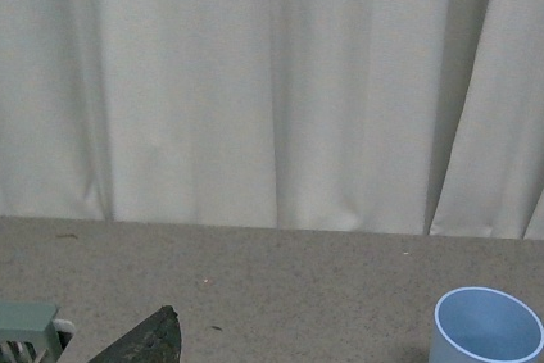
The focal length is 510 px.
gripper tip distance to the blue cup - 10.2 inches
